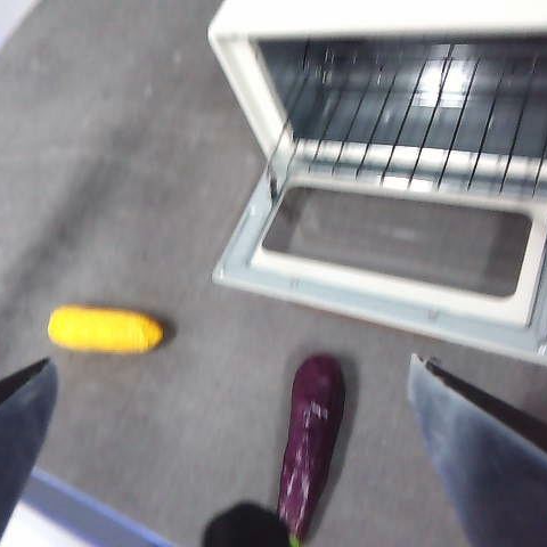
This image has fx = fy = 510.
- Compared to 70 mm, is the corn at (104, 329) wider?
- No.
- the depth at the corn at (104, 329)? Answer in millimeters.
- 508 mm.
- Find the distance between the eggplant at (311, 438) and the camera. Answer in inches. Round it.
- 16 in.
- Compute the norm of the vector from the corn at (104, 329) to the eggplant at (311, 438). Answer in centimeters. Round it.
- 23 cm.
